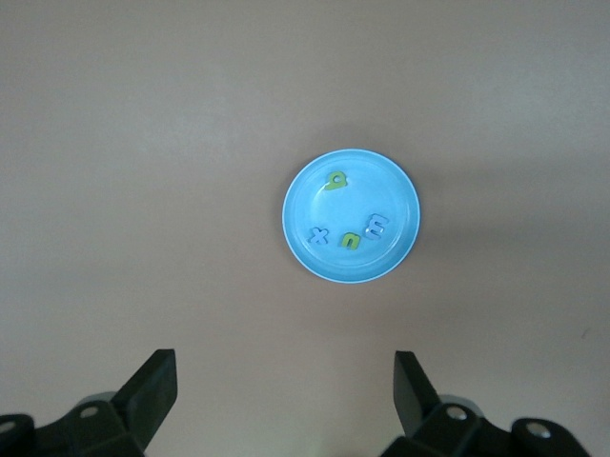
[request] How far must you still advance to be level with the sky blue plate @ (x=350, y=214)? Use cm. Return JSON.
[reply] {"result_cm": 40.1}
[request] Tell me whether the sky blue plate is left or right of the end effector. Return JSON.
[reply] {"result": "right"}
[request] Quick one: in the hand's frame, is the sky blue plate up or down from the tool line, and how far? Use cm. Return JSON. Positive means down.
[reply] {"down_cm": -5.4}
